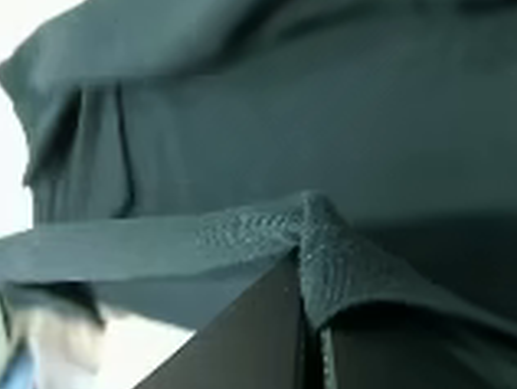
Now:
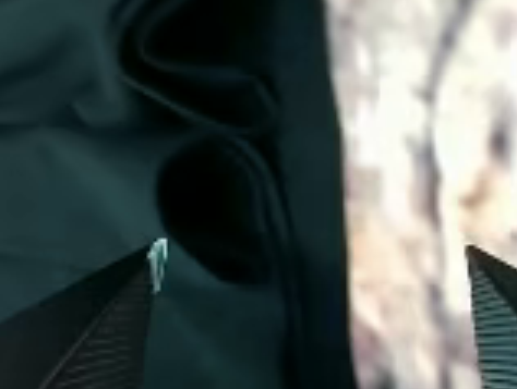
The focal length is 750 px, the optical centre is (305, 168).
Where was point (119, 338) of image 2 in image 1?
on the gripper
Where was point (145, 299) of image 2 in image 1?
on the gripper
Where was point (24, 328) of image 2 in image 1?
on the gripper
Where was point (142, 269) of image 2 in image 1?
on the gripper
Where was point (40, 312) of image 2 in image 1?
on the gripper
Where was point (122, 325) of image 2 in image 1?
on the gripper
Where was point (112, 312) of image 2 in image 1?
on the gripper
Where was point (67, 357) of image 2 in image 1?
on the gripper
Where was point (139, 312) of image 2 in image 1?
on the gripper
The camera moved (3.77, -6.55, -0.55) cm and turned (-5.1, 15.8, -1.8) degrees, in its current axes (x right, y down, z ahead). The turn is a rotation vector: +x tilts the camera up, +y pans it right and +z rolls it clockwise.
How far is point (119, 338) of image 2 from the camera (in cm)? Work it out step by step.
Same point in image 1: it moves with the camera, so can't triangulate
Depth by eye ≈ 16.8 cm
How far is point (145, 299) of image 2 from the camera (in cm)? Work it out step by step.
Same point in image 1: it moves with the camera, so can't triangulate
Depth by eye ≈ 18.6 cm
